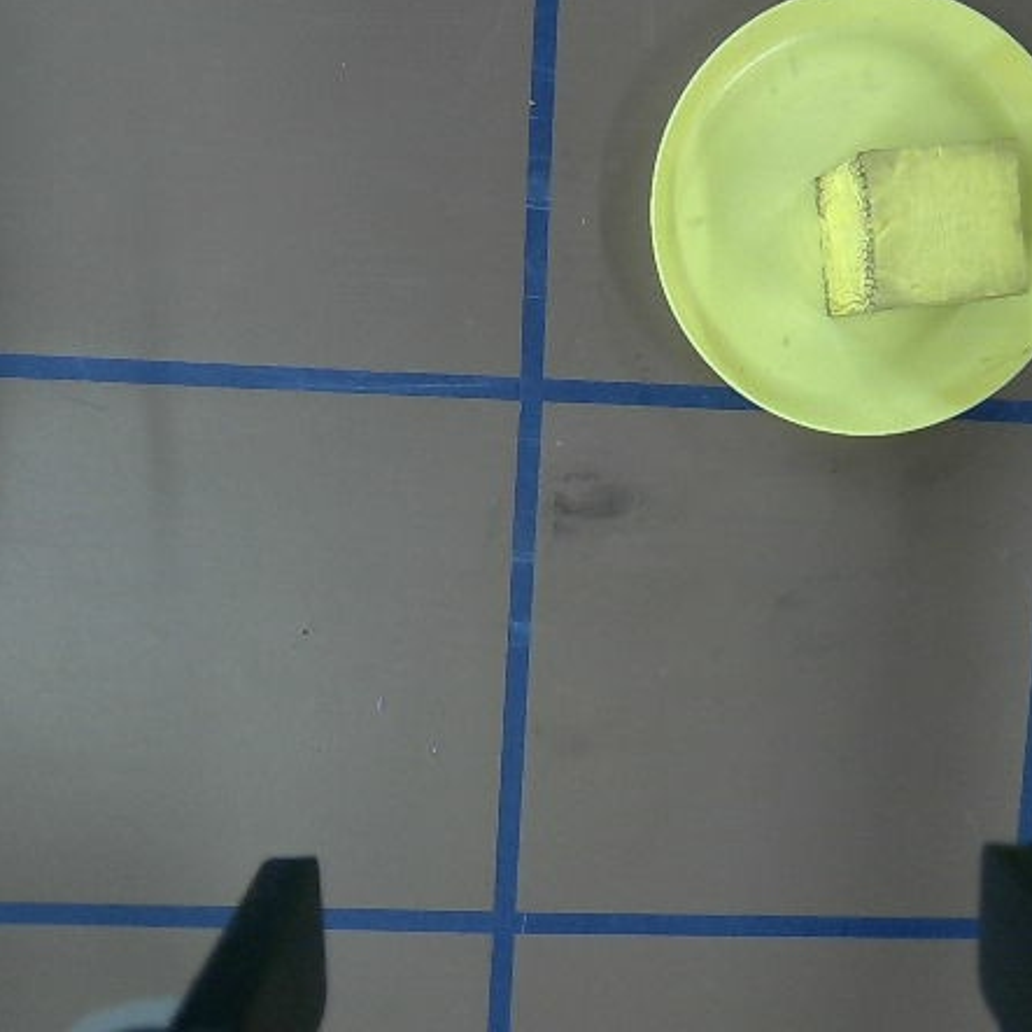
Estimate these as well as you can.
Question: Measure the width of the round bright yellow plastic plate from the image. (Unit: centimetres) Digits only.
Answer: 18.3

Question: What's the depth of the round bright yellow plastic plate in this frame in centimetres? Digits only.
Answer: 45.7

